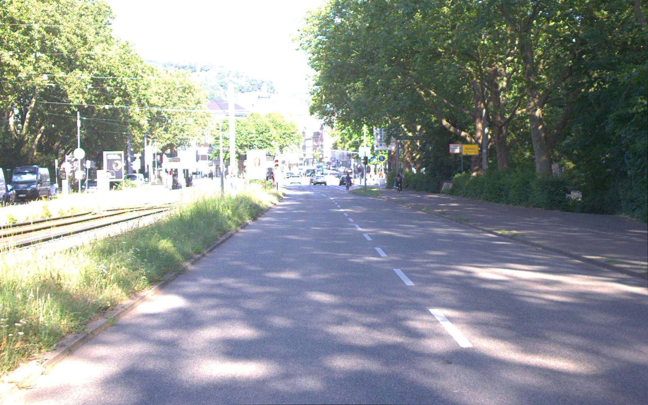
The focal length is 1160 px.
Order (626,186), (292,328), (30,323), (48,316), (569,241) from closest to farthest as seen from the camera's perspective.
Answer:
(30,323) < (48,316) < (292,328) < (569,241) < (626,186)

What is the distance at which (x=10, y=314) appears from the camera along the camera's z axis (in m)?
10.1

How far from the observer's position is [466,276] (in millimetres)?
17462

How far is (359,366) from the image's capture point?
928 cm

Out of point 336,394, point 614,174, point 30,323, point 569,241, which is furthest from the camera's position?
point 614,174

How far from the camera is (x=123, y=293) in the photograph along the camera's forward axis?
1306cm

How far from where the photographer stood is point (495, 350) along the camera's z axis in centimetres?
1015

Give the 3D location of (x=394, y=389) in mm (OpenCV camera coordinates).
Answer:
(525, 1372, 8360)

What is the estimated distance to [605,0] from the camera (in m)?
42.9

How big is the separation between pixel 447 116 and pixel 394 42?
20.9 metres

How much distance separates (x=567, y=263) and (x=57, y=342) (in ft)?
41.9

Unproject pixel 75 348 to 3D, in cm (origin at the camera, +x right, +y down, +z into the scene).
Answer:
(-208, 126, 979)

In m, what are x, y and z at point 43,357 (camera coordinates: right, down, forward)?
(-2.22, 1.26, 9.22)

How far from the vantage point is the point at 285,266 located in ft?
63.2

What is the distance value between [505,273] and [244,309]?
6.26m

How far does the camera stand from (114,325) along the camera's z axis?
11.5 meters

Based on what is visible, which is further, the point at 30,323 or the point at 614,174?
the point at 614,174

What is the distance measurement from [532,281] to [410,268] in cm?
257

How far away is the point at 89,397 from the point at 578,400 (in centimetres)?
336

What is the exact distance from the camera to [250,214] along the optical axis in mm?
35883

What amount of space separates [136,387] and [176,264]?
8.98 meters

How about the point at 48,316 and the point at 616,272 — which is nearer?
the point at 48,316

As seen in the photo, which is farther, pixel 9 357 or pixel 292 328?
pixel 292 328
